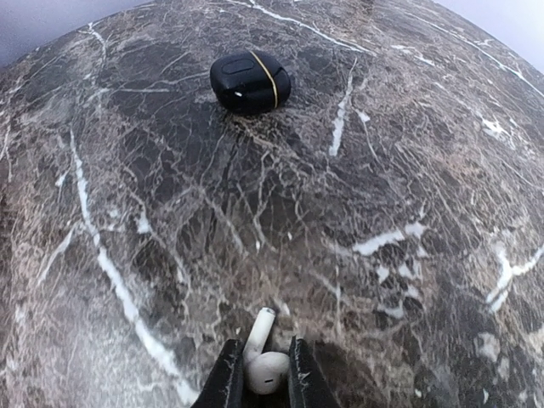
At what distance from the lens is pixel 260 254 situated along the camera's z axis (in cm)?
12.0

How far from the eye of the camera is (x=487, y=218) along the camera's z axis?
12.6cm

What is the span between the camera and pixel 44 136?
0.169 meters

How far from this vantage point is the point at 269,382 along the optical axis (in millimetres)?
81

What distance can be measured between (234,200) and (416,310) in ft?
0.312

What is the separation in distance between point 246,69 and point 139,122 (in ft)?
0.245

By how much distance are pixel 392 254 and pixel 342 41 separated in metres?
0.199

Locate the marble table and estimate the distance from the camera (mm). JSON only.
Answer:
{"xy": [399, 153], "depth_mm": 151}

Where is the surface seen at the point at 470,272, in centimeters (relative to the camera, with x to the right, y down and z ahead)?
(9.7, 3.2, 11.1)

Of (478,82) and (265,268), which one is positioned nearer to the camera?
(265,268)

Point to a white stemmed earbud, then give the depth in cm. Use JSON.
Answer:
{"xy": [268, 371], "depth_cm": 8.3}

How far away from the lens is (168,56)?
0.216 meters

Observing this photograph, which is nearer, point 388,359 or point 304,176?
point 388,359

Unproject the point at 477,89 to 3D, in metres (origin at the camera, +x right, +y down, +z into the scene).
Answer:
(0.187, -0.101, 0.194)

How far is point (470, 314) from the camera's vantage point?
10.0cm

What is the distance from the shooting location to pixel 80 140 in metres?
0.163

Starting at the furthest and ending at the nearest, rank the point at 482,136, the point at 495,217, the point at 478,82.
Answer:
the point at 478,82 > the point at 482,136 > the point at 495,217

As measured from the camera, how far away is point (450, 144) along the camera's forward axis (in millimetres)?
156

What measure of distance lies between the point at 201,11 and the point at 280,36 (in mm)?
121
